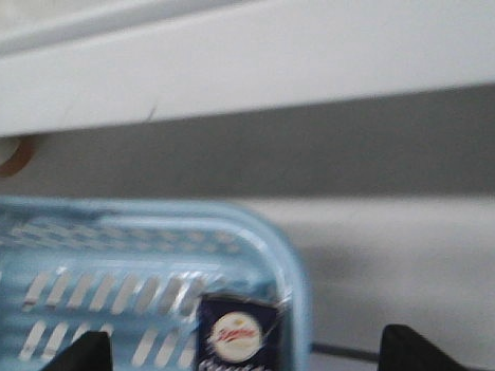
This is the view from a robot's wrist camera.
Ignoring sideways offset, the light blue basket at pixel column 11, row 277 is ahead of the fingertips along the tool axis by 268 millimeters.
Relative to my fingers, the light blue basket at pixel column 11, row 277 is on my left.
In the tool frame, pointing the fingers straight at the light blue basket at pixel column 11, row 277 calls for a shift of 175 millimeters left and 105 millimeters down.
